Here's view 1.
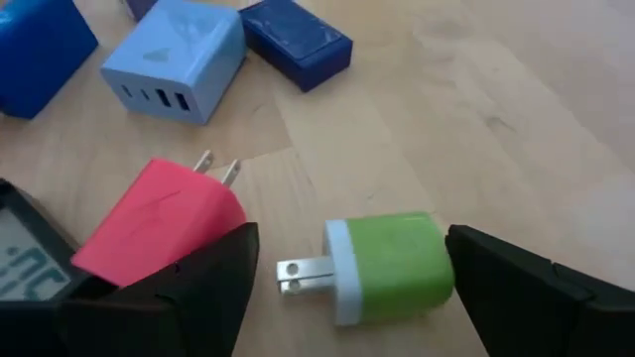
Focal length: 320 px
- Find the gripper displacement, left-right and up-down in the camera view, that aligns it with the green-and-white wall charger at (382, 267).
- Move 0.8 centimeters to the right and 0.1 centimeters down.
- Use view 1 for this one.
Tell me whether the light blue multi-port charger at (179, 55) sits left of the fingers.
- yes
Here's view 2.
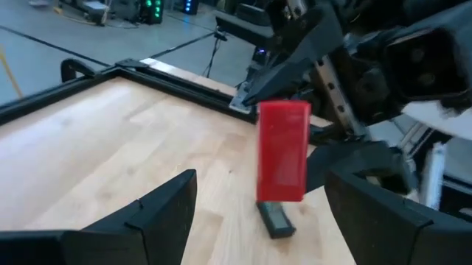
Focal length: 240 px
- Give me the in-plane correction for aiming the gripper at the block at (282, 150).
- 1.4 centimeters to the right and 0.2 centimeters up should do it.
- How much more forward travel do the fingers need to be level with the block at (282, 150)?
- 2.5 centimeters in the pointing direction.
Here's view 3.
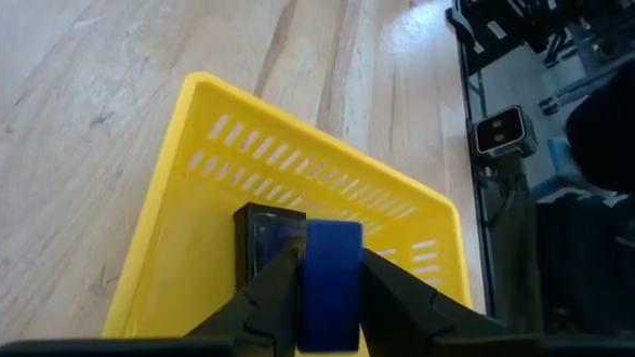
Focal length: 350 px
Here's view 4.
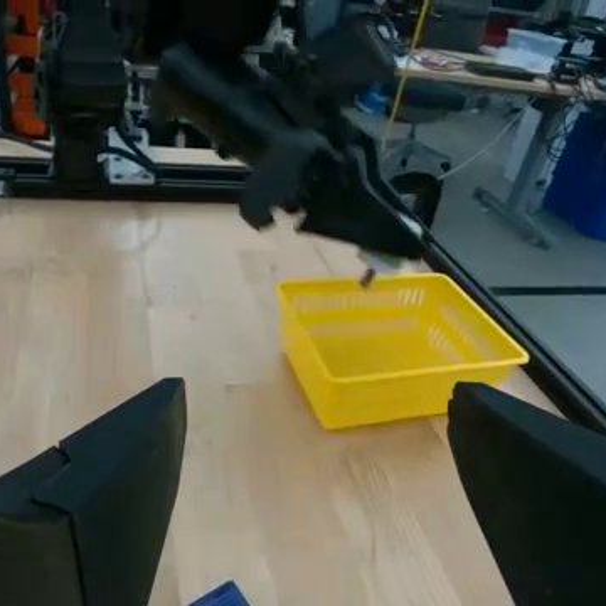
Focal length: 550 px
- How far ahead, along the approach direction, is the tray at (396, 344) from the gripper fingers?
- 31.7 centimeters from the fingertips.
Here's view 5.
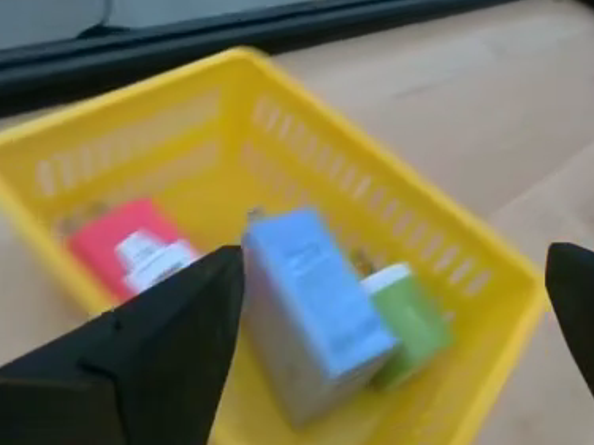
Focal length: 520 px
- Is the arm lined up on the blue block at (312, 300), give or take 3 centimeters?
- no
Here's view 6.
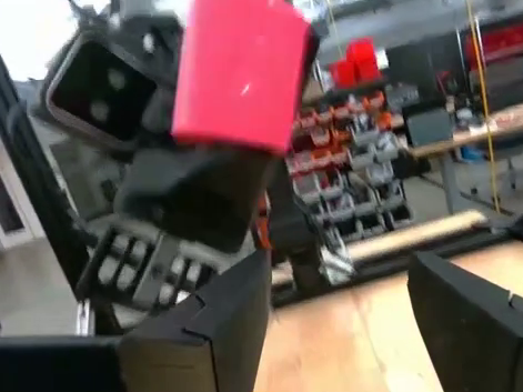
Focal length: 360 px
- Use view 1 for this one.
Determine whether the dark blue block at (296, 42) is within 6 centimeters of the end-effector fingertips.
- no
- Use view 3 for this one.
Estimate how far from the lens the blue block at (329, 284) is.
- Maybe 9.2 centimeters.
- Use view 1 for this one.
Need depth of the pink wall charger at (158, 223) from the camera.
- The pink wall charger at (158, 223) sits about 9.5 centimeters away.
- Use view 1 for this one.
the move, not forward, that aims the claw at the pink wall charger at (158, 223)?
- You'd go 5.8 centimeters to the left and 1.0 centimeters up.
